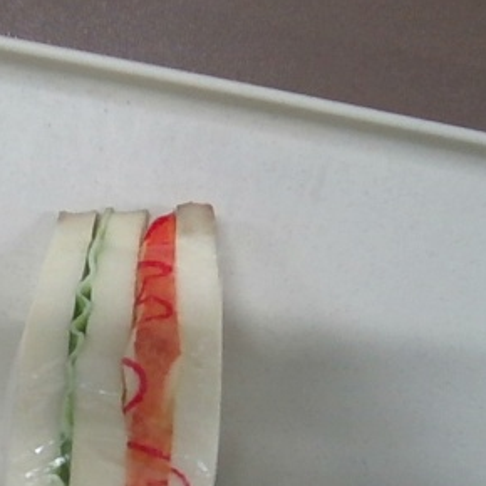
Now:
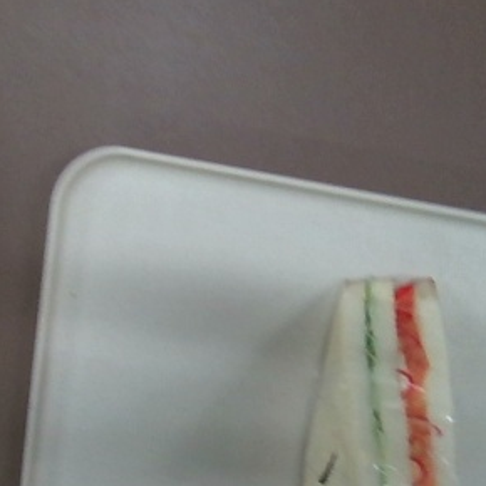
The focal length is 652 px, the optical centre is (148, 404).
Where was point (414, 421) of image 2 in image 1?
[142, 456]
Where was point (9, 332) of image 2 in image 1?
out of view
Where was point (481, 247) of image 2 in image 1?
[288, 152]
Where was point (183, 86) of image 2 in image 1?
out of view
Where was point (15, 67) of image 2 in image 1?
out of view
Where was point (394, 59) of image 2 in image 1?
out of view
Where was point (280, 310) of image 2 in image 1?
out of view
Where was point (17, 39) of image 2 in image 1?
out of view
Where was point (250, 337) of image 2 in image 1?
out of view
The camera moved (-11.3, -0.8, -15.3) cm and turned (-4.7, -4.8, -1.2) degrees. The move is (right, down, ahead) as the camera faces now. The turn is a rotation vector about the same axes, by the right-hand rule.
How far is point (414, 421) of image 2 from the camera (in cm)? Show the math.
Match in image 1: (142, 456)
Lens distortion: small
Corrected for the turn = (142, 456) rotated by (4.7, 4.8, 1.2) degrees = (196, 403)
Parallax in x = 196 - 414 = -218 px
Pixels from centre = 196 - 148 = 48 px
Depth = (focal length · move right - pixels from centre · move ahead) / parallax = (652 · (-11.3) - 48 · (-15.3)) / (-218) = (-7367.6 - (-734.4)) / (-218) = -6633.2 / (-218) = 30.4 cm
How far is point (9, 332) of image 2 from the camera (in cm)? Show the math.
Match in image 1: out of view, so can't triangulate
Depth ≈ 37.1 cm
